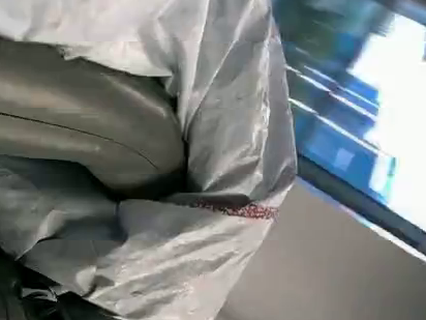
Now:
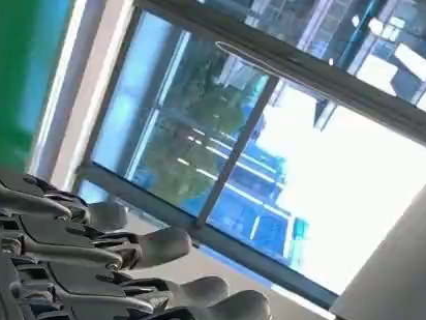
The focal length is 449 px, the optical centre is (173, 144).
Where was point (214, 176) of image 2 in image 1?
[307, 106]
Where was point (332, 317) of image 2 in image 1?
out of view
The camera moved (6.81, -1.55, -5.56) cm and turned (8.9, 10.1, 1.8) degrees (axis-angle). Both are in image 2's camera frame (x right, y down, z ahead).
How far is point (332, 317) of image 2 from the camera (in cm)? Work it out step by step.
Match in image 1: out of view, so can't triangulate
Depth: about 287.3 cm
